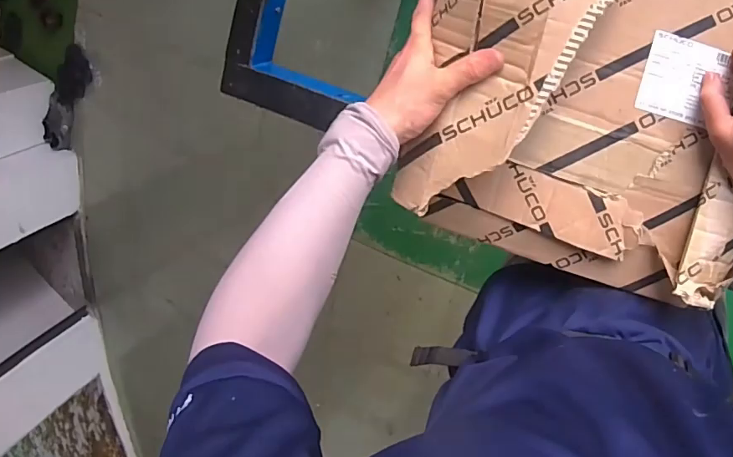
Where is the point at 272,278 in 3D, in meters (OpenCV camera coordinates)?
(-0.073, 0.038, 0.388)

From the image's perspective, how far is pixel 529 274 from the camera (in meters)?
0.574

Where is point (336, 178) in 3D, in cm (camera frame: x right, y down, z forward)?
(-2.4, -3.9, 41.4)

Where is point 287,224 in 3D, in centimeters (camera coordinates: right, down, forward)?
(-6.3, -0.3, 40.5)

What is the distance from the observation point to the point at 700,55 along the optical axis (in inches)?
14.04

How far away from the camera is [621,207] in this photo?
43.0 centimetres

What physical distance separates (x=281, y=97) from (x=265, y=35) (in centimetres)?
9.5

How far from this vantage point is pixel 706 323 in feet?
1.443

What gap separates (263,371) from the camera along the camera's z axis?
335mm

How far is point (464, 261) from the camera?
157.3 cm

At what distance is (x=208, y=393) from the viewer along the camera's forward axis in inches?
12.29

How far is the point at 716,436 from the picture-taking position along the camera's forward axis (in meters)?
0.221

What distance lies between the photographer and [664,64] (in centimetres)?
37.5
